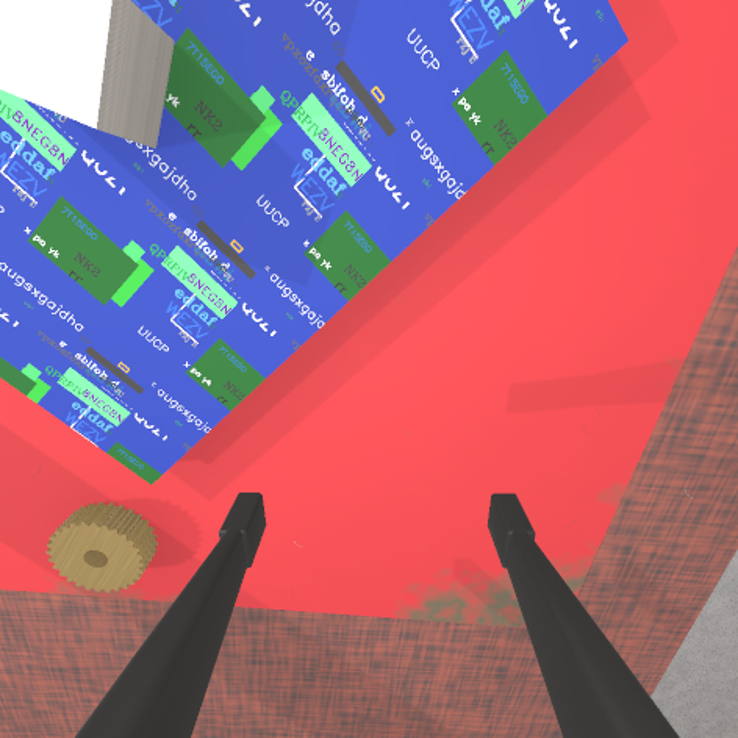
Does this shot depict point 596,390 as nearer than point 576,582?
Yes

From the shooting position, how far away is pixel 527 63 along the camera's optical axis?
0.332ft

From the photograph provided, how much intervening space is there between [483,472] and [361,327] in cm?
8.0

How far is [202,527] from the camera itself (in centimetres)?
16.9

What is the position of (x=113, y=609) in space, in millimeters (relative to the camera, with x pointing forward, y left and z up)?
(186, 122, -114)

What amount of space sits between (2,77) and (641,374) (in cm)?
19.9

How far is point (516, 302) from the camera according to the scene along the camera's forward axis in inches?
5.31

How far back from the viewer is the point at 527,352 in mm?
142

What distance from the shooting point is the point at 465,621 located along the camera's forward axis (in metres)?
0.193

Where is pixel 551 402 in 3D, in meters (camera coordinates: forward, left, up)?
(0.149, -0.071, -0.013)

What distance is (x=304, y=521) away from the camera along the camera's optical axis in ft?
0.553

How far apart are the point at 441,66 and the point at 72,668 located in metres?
0.306

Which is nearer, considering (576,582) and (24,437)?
(24,437)

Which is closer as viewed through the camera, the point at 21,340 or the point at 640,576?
the point at 21,340

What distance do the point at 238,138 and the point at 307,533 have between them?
15.0 centimetres

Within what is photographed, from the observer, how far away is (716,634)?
1.564 m

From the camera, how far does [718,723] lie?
1.792m
